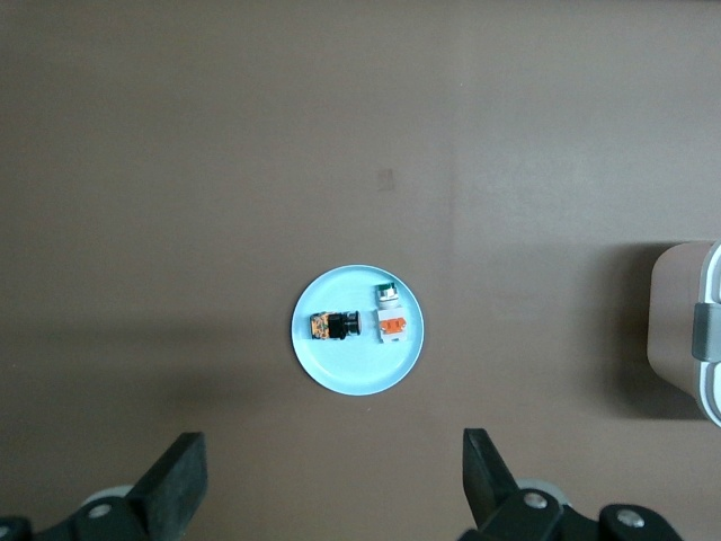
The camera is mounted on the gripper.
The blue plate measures 18.5 cm across.
